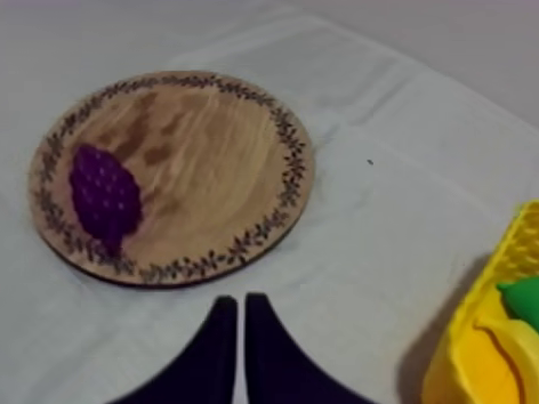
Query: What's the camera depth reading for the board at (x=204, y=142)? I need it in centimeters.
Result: 47.5 cm
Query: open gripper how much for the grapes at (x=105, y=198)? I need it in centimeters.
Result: 6.4 cm
